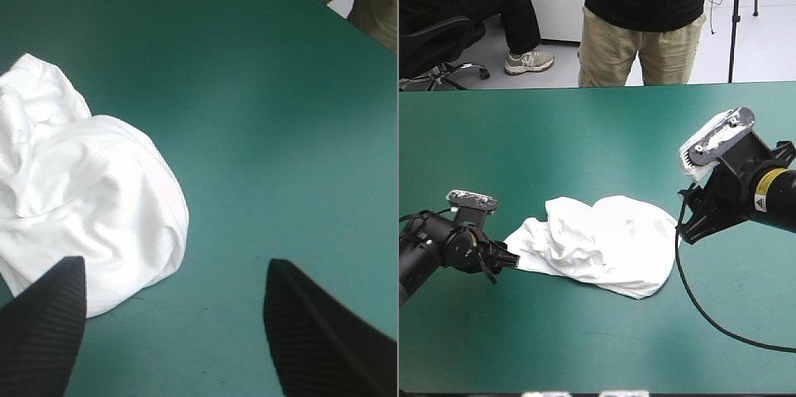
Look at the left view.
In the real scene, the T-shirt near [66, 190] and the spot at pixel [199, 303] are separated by 17.7 centimeters, point to point.
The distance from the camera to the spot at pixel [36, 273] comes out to 36.7 centimeters.
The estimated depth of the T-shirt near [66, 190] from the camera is 38.9 centimeters.
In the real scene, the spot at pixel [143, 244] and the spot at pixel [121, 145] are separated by 10.1 centimeters, point to point.
